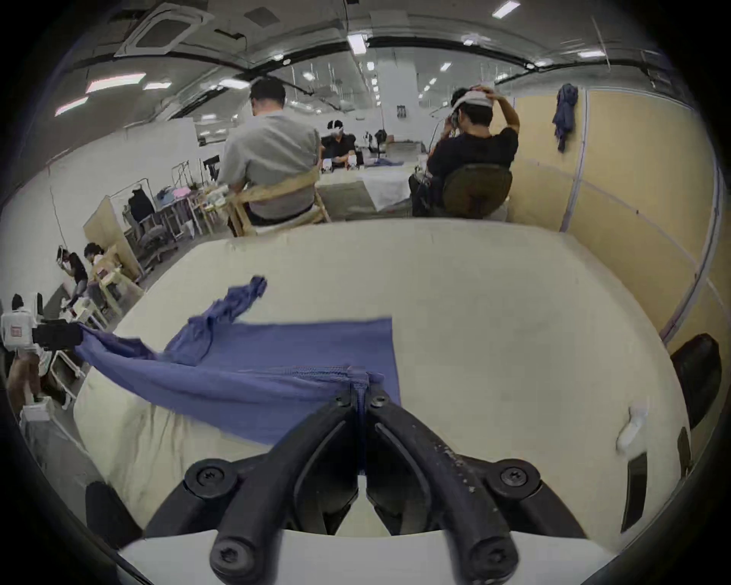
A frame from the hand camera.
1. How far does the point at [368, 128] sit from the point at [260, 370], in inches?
262.9
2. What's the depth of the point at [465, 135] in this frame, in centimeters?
77.5
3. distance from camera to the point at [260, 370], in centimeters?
34.0
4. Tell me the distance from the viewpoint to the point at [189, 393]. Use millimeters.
285
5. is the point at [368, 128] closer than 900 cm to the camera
yes
